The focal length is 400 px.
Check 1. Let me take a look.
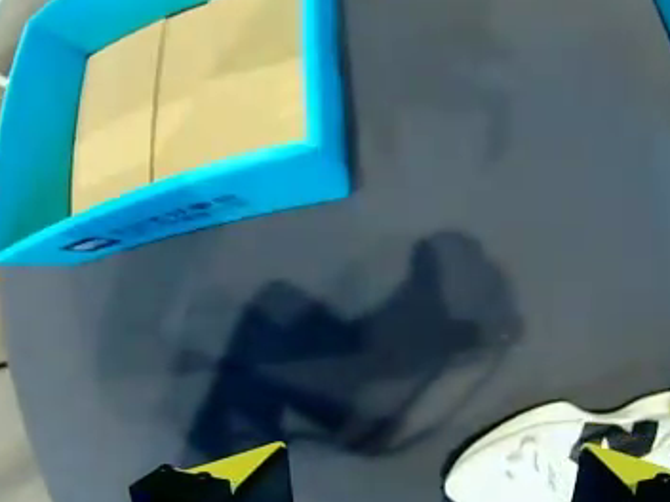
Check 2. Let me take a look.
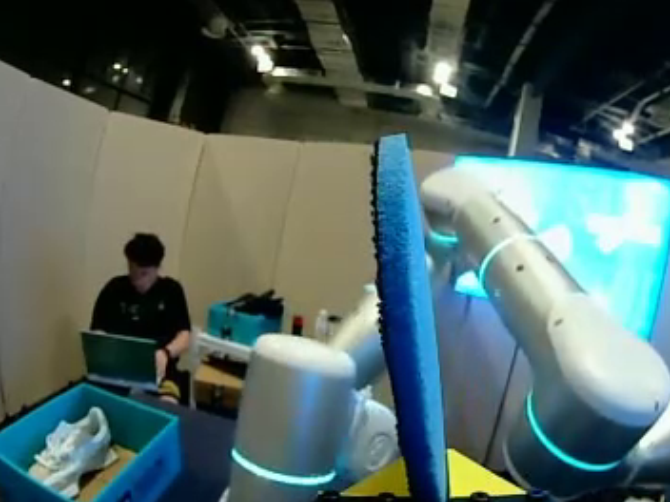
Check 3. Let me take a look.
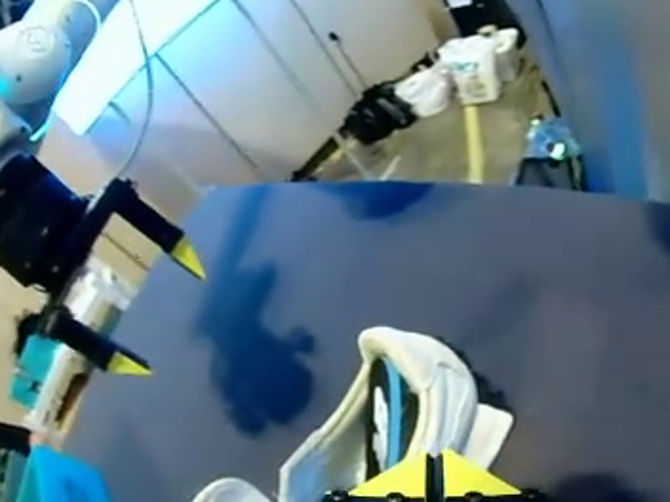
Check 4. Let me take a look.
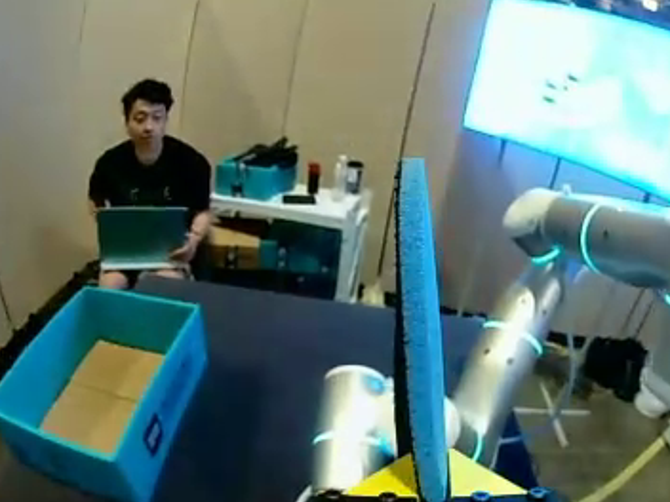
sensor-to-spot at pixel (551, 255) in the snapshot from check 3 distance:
323 mm
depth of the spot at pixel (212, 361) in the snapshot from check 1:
394 mm
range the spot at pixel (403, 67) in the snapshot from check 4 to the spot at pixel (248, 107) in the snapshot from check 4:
976 mm
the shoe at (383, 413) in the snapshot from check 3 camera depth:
232 mm
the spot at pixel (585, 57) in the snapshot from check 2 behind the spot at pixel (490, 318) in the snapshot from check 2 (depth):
1815 mm
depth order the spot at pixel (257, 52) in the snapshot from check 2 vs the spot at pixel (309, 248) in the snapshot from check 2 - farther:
the spot at pixel (257, 52) in the snapshot from check 2
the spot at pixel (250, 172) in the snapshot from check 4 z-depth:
1854 mm
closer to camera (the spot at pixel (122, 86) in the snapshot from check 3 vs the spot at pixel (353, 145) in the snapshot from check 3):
the spot at pixel (122, 86) in the snapshot from check 3
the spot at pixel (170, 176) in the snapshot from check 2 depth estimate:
2753 mm
